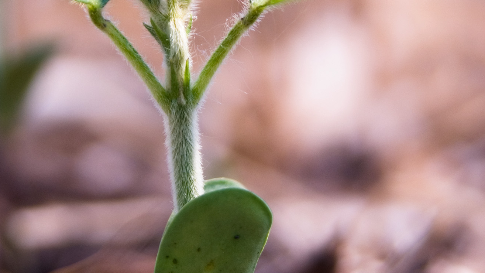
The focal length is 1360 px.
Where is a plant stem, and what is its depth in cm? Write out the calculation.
Pixel: (181, 117)
Edges: (174, 16), (187, 203)
Span in pixels = sqrt((187 - 174)^2 + (203 - 16)^2) = 187 px
Physical span: about 2.1 cm
Depth = focal length * physical span / span in pixels = 1360 * 2.1 / 187 = 15.3 cm
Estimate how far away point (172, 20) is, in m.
0.151
